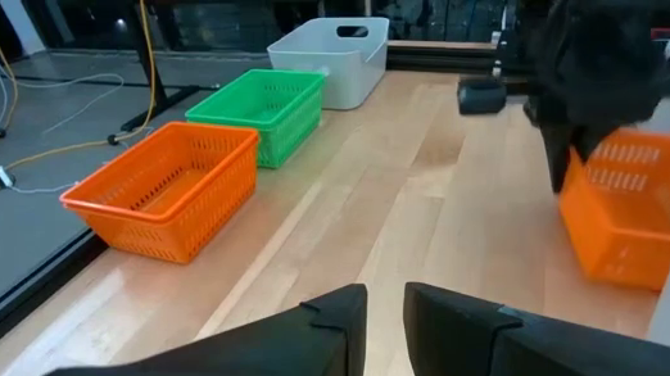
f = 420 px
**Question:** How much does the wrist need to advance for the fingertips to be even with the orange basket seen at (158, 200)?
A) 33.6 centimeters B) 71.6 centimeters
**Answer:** A) 33.6 centimeters

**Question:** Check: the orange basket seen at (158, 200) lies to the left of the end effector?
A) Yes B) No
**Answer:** A) Yes

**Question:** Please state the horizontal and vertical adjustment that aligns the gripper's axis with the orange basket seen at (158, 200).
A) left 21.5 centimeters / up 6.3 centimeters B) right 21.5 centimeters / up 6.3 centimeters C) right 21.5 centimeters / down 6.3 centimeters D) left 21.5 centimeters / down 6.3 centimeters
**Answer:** D) left 21.5 centimeters / down 6.3 centimeters

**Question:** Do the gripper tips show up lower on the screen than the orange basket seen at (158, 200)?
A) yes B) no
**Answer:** A) yes

